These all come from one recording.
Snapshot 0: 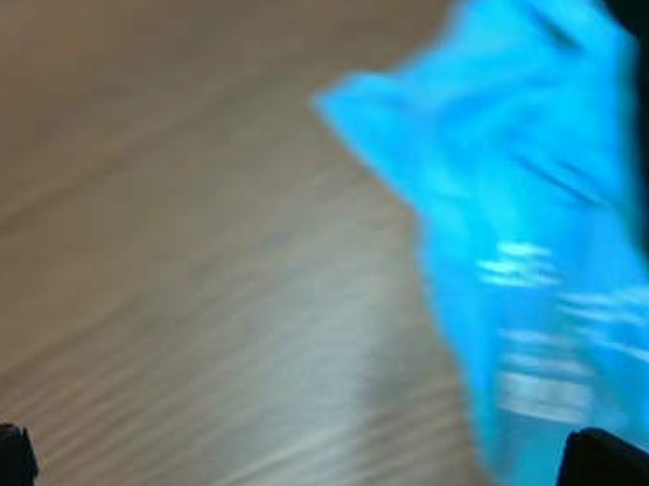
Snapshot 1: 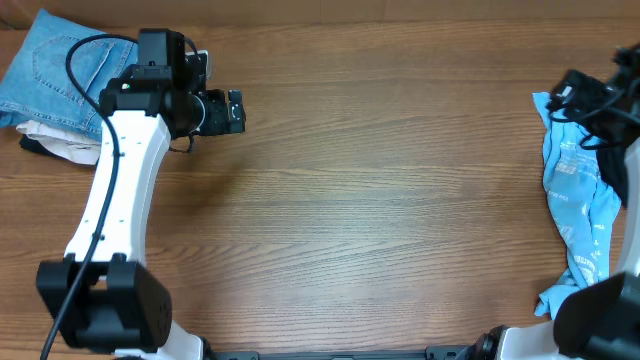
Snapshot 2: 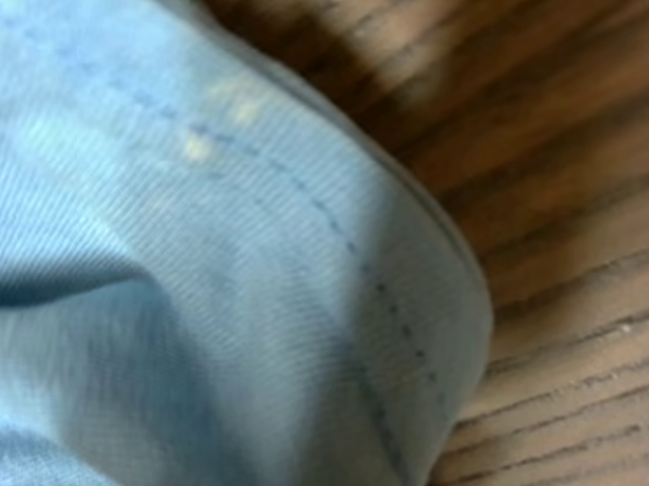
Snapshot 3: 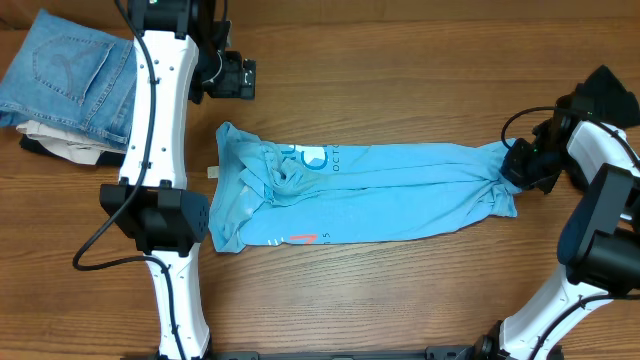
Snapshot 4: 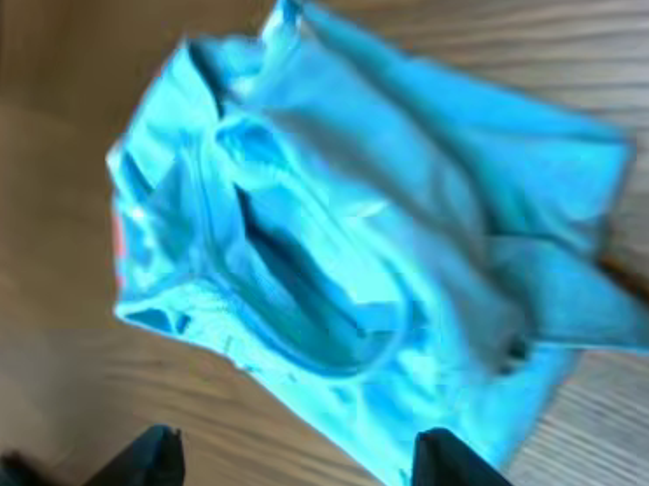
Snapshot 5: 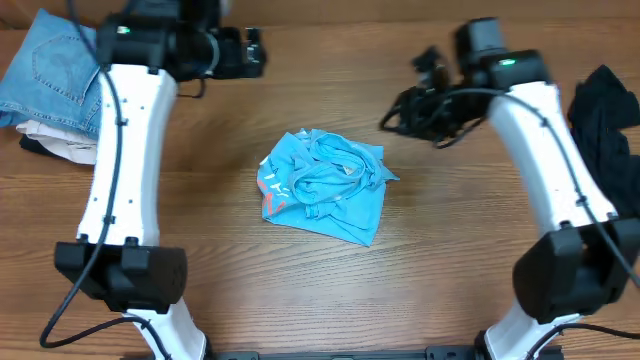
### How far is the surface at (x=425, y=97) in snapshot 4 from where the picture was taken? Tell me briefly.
Somewhere near 261 millimetres.

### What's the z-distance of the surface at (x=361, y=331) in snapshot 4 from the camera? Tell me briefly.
I'd estimate 256 millimetres.

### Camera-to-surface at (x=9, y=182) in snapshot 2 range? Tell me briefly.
About 80 millimetres from the camera.

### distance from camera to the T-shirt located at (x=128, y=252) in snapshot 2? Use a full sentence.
The T-shirt located at (x=128, y=252) in snapshot 2 sits about 80 millimetres away.

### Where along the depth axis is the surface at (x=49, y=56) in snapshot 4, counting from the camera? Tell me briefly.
Depth: 436 millimetres.

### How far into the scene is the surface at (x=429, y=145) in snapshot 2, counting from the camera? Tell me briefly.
It's about 73 millimetres away.

